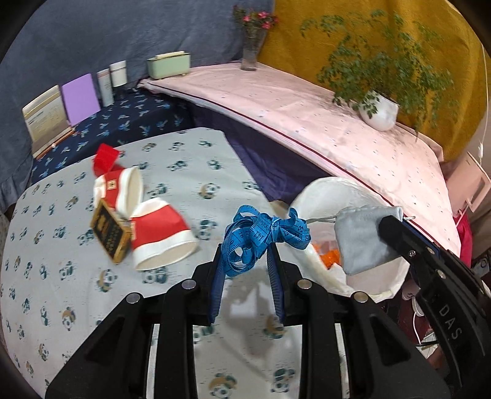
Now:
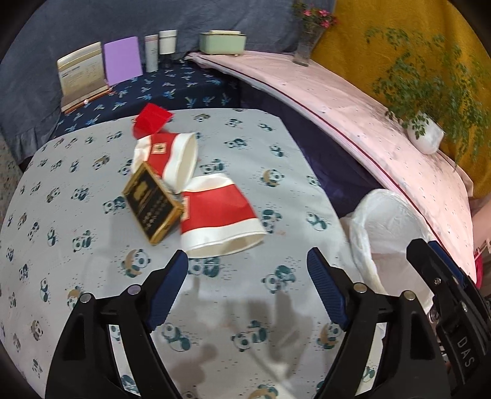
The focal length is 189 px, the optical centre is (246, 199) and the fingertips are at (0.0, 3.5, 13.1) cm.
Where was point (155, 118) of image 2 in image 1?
[108, 157]
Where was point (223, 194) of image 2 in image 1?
[160, 215]
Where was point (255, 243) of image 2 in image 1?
[192, 250]
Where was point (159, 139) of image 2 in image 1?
[111, 176]
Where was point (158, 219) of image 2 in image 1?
[115, 243]
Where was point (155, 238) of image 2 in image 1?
[117, 258]
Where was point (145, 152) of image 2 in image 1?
[102, 190]
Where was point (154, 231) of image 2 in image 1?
[114, 253]
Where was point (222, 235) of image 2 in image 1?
[160, 248]
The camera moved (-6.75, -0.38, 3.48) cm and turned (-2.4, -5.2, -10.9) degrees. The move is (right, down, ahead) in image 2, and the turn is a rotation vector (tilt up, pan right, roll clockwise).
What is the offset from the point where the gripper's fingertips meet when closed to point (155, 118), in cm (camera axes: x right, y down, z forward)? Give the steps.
In image 1: (108, 157)
Lens distortion: too large to triangulate
Depth ≈ 26.5 cm
Right of the camera ≈ -14.9 cm
Down from the camera ≈ -13.3 cm
Offset = (right, down, depth) - fingertips = (-14.9, -13.3, 26.5) - (0.0, 3.5, 13.1) = (-14.9, -16.8, 13.4) cm
Between the fingers? no
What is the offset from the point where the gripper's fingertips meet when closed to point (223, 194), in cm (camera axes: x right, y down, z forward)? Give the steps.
In image 1: (160, 215)
Lens distortion: too large to triangulate
Depth ≈ 20.6 cm
Right of the camera = (x - centre x) · depth / focal length = (223 - 246) · 20.6 / 189 = -2.5 cm
Down from the camera = (y - centre y) · depth / focal length = (194 - 199) · 20.6 / 189 = -0.5 cm
Offset = (right, down, depth) - fingertips = (-2.5, -0.5, 20.6) - (0.0, 3.5, 13.1) = (-2.5, -4.0, 7.5) cm
Between the fingers? no
